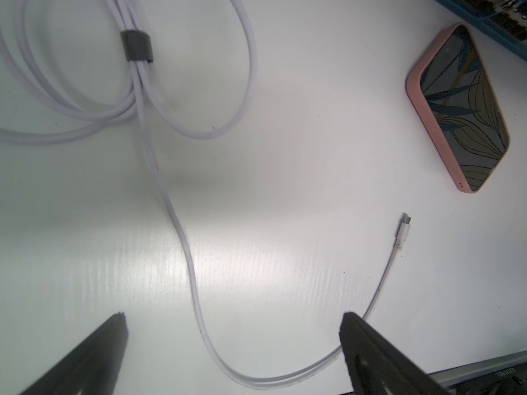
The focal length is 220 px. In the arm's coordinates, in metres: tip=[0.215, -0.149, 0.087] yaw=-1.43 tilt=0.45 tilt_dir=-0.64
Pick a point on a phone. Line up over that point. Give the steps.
Phone: pixel (449, 91)
Going straight down, the gripper lands at: (200, 252)
Offset right in the picture ≈ 0.226 m
Offset up in the picture ≈ 0.121 m
Picture right, in the arm's axes = (cos(yaw), sin(yaw)) = (cos(-1.43), sin(-1.43)) = (0.140, -0.990)
Picture up, in the arm's axes = (-sin(yaw), cos(yaw)) = (0.990, 0.140)
Move = offset right × picture right + offset up × picture up = 0.226 × (0.140, -0.990) + 0.121 × (0.990, 0.140) = (0.151, -0.207) m
Goal = tip + move = (0.215, -0.149) + (0.151, -0.207) = (0.366, -0.356) m
Length of the move = √(0.151² + (-0.207)²) = 0.256 m
Lined up before moving (within 0.02 m)? 0.256 ≥ 0.02, so no
